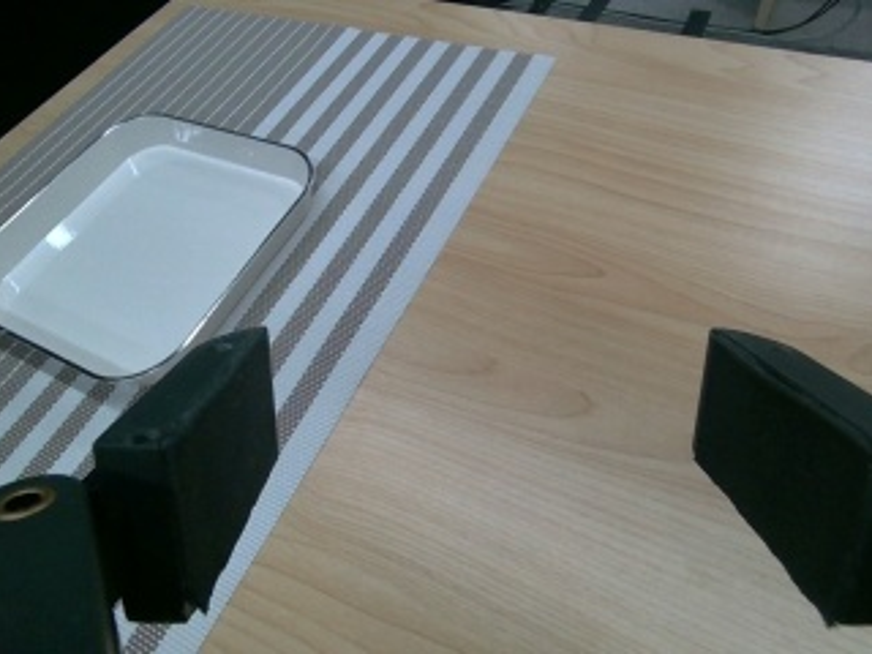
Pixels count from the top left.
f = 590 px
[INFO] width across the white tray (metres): 0.148
